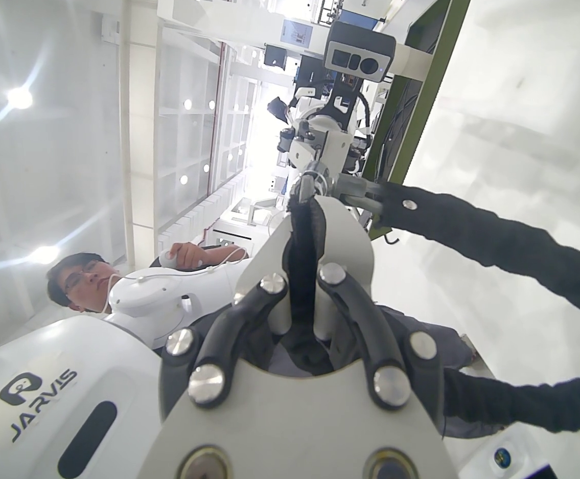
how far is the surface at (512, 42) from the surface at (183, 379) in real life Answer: 49.6 centimetres
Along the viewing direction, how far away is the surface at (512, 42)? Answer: 27.3 centimetres
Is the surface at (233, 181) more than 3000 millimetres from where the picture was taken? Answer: yes
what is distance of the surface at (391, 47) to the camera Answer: 20.7 centimetres
